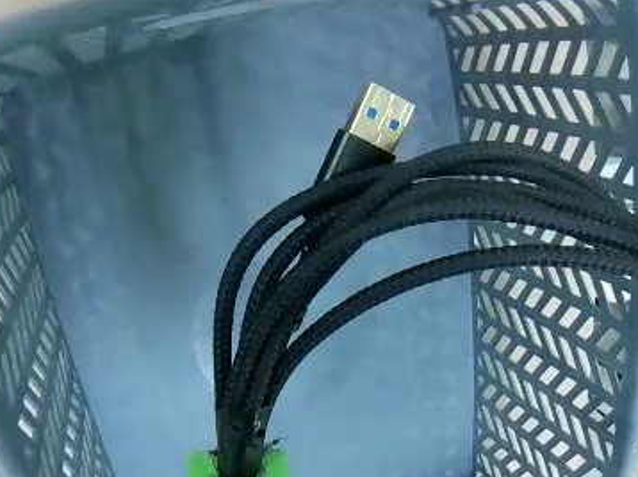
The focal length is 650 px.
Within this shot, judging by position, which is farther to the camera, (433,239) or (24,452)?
(433,239)

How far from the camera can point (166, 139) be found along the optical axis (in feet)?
0.855

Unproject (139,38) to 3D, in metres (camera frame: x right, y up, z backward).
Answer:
(-0.062, 0.073, -0.217)

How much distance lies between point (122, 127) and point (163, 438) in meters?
0.149

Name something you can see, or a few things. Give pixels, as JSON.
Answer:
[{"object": "coiled cable", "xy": [446, 225]}]

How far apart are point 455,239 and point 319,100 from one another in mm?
98

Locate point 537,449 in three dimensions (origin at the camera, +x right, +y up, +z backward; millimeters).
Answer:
(110, -101, -296)

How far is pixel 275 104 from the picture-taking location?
272mm

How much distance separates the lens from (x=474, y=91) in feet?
0.920

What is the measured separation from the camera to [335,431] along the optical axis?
1.065 feet

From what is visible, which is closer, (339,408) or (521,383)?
(521,383)

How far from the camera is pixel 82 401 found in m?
0.268

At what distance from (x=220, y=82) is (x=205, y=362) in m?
0.127

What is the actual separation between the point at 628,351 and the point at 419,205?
0.473 ft

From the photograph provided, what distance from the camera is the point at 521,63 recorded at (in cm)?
24.6

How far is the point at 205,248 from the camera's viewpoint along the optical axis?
278 millimetres

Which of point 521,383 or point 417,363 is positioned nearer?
point 521,383

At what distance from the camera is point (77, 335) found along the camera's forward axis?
0.267 meters
